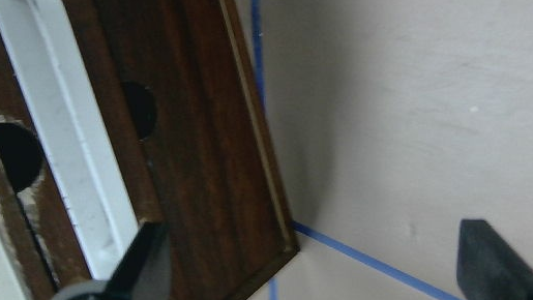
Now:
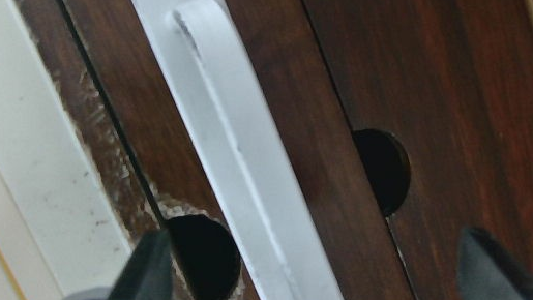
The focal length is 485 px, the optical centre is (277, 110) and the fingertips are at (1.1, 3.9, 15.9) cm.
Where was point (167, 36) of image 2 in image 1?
out of view
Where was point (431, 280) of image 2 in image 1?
[168, 182]
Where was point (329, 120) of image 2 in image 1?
[107, 72]
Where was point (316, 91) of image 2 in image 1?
[99, 52]
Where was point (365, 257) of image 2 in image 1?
[127, 163]
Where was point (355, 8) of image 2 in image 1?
[126, 6]
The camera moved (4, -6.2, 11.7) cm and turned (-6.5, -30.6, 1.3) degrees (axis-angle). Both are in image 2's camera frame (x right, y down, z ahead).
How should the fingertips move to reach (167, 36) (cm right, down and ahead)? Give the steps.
Match in image 1: out of view, so can't triangulate
Depth ≈ 16.4 cm
Right of the camera = (x − centre x) × depth ÷ focal length = (167 − 277) × 16.4 ÷ 485 = -3.7 cm
Down from the camera = (y − centre y) × depth ÷ focal length = (36 − 110) × 16.4 ÷ 485 = -2.5 cm
Offset = (right, down, depth) − fingertips = (-3.7, -2.5, 16.4) − (1.1, 3.9, 15.9) = (-4.8, -6.4, 0.5) cm
Would closing now pinch that exact spot? no
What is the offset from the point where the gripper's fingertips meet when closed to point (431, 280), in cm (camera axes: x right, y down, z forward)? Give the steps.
Match in image 1: (168, 182)
Lens distortion: small
Corrected for the turn = (168, 182) rotated by (6.5, 30.6, -1.3) degrees = (435, 126)
Parallax in y = 126 − 280 = -154 px
Pixels from centre = 126 − 110 = 16 px
Depth = (focal length × move down − pixels from centre × move ahead) ÷ parallax = (485 × (-6.2) − 16 × 11.7) ÷ (-154) = (-3007 − 187.2) ÷ (-154) = -3194.2 ÷ (-154) = 20.7 cm
Right of the camera = (x − centre x) × depth ÷ focal length = (431 − 277) × 20.7 ÷ 485 = 6.6 cm
Down from the camera = (y − centre y) × depth ÷ focal length = (280 − 110) × 20.7 ÷ 485 = 7.3 cm
Offset = (right, down, depth) − fingertips = (6.6, 7.3, 20.7) − (1.1, 3.9, 15.9) = (5.5, 3.4, 4.8) cm
Would closing now pinch that exact spot? no
